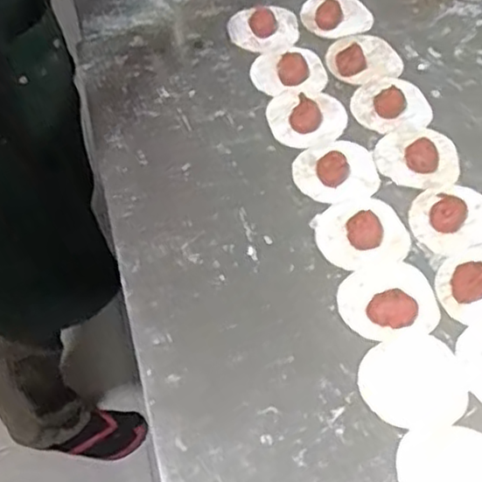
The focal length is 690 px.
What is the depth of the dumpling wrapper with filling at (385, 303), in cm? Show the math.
Opposite edges: (336, 302), (437, 302)
Actual size: about 8.6 cm
Size in the image = 437 - 336 = 101 px
Depth = focal length * actual size / size in the image = 690 * 8.6 / 101 = 58.8 cm
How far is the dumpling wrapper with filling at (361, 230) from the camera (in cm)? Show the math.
Opposite edges: (313, 234), (409, 234)
Actual size: about 8.8 cm
Size in the image = 409 - 313 = 96 px
Depth = focal length * actual size / size in the image = 690 * 8.8 / 96 = 63.3 cm
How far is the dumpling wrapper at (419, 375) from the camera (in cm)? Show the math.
Opposite edges: (357, 382), (466, 382)
Actual size: about 8.6 cm
Size in the image = 466 - 357 = 109 px
Depth = focal length * actual size / size in the image = 690 * 8.6 / 109 = 54.4 cm
